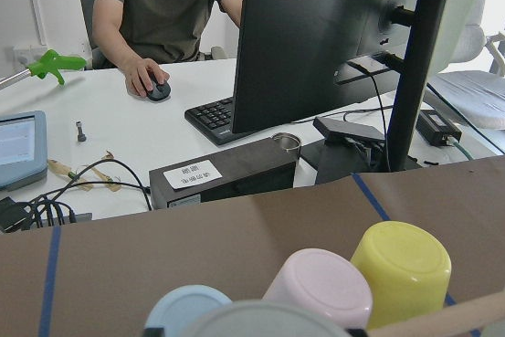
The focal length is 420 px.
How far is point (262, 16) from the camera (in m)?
0.539
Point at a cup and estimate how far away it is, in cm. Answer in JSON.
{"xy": [404, 264], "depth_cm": 27.1}
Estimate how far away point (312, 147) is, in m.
0.831
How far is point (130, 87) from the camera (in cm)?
103.1
